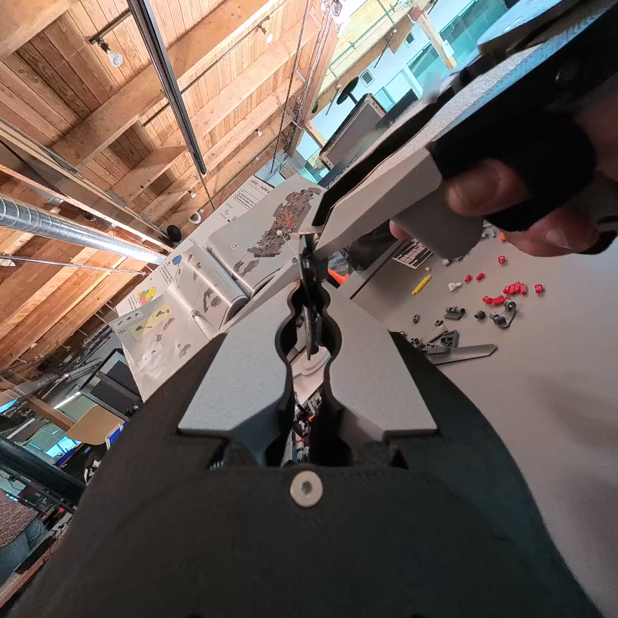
**What's the distance to point [2, 574] from the camera position? (in centimetres) Number only.**
204.8

**Judging by depth only, is point [558, 109] nearer to the viewer than point [99, 428]?**
yes

**Does point [593, 64] appear closer to the camera than point [63, 106] in this picture?**
yes

**Is point [421, 265] out past 120 centimeters from the camera?**
no

**For this image, determine the depth of point [563, 464]. (in centimetres) Number only.**
15.4

